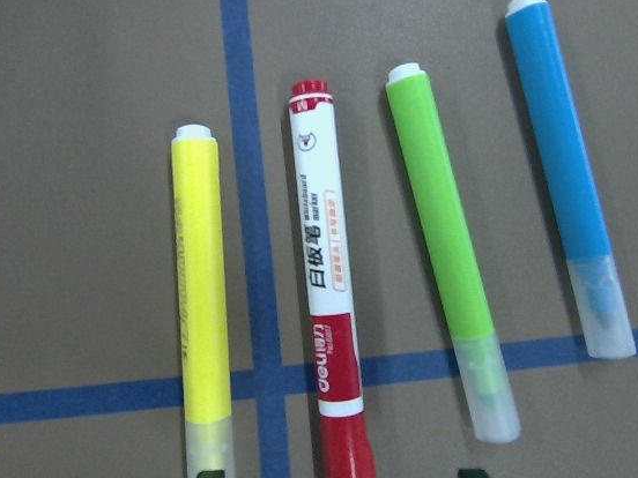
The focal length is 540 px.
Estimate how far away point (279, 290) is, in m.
0.192
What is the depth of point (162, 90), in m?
0.195
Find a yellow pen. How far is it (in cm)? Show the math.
Pixel: (201, 292)
Opposite edges: (179, 302), (226, 300)
Apparent size = √((226 − 179)² + (302 − 300)²) = 47 px
True size ≈ 1.6 cm
Depth = focal length × true size ÷ apparent size = 540 × 1.6 ÷ 47 = 18.4 cm
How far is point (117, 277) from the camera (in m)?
0.188
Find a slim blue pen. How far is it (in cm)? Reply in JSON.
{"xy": [566, 167], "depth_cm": 19.0}
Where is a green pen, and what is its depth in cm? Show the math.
Pixel: (446, 260)
Opposite edges: (401, 65), (501, 442)
Apparent size = √((501 − 401)² + (442 − 65)²) = 390 px
True size ≈ 13.4 cm
Depth = focal length × true size ÷ apparent size = 540 × 13.4 ÷ 390 = 18.6 cm
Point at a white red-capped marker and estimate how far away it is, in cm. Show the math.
Pixel: (326, 283)
Opposite edges: (306, 282), (351, 277)
Apparent size = √((351 − 306)² + (282 − 277)²) = 45 px
True size ≈ 1.5 cm
Depth = focal length × true size ÷ apparent size = 540 × 1.5 ÷ 45 = 18.0 cm
